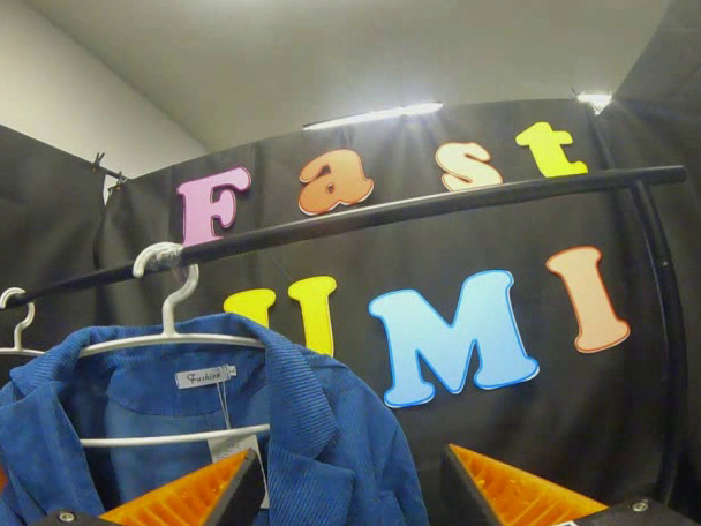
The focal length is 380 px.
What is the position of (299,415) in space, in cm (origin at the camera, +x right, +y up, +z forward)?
(-4.1, -13.6, 26.6)

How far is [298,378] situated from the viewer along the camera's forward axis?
281 millimetres

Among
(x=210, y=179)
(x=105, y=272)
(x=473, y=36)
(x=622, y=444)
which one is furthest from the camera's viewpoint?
(x=473, y=36)

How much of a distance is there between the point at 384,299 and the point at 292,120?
227.5 centimetres

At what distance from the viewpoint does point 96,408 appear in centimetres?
23.0

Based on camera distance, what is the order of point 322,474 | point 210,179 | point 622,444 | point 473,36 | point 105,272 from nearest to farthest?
point 322,474, point 105,272, point 622,444, point 210,179, point 473,36

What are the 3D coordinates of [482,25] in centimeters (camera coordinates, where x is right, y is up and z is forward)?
(82.6, 172.0, 176.7)

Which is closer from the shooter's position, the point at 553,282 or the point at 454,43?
the point at 553,282

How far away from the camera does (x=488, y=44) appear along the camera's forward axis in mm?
1937

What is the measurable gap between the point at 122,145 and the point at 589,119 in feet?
8.139

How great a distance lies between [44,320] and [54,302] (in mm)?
75

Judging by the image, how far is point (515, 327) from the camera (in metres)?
0.769

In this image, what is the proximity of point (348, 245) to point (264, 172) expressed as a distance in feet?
1.376

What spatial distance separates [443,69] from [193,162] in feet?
6.442

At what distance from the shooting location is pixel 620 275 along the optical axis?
0.771 meters

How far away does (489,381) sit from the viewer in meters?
0.731

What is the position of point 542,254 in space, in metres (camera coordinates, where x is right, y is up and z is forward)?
(0.479, 0.031, 0.835)

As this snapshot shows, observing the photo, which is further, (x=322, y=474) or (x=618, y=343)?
(x=618, y=343)

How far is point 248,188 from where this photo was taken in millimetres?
1109

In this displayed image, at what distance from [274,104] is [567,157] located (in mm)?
2118

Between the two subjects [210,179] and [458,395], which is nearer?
[458,395]

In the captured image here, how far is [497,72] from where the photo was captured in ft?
7.284

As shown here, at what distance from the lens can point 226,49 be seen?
1.792 m
